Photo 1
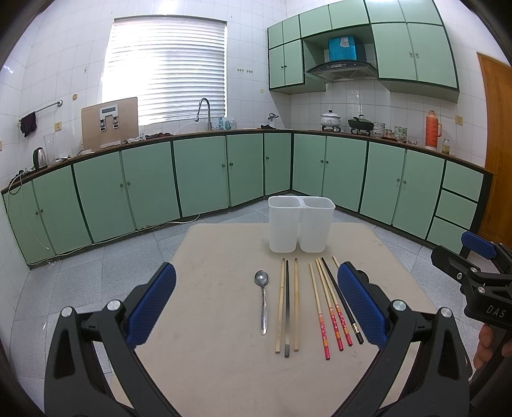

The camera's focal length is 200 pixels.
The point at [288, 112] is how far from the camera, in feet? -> 8.9 ft
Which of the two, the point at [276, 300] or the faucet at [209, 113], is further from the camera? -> the faucet at [209, 113]
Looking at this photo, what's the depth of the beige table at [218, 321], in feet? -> 0.9 ft
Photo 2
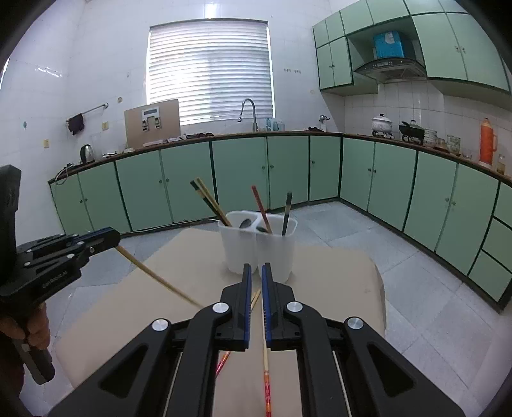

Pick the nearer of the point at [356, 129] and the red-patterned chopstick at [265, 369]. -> the red-patterned chopstick at [265, 369]
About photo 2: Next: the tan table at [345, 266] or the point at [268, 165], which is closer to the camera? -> the tan table at [345, 266]
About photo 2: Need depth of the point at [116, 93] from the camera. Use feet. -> 4.6 ft
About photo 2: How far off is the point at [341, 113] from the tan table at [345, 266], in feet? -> 8.8 ft
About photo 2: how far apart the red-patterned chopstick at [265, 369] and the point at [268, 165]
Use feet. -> 5.5 ft
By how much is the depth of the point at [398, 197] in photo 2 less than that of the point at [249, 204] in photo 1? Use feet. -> 2.6 ft
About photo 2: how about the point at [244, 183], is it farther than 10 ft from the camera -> nope
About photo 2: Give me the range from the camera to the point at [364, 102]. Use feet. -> 6.3 ft
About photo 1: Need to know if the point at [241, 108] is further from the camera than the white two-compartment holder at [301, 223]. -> yep
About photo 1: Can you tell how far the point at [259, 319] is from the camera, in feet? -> 1.0 ft
